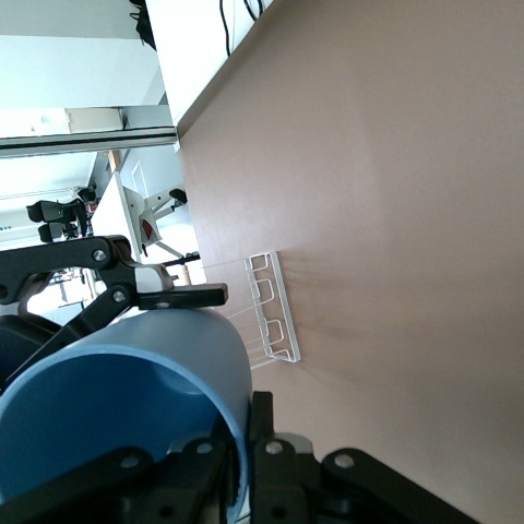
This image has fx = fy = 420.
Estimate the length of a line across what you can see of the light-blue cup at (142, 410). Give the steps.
Real span ~ 7.4 cm
Endpoints: (0, 399), (246, 418)
Span in pixels = sqrt((246 - 0)**2 + (418 - 399)**2) = 247 px
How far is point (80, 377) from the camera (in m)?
0.170
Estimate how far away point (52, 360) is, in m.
0.124
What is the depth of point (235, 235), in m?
1.005
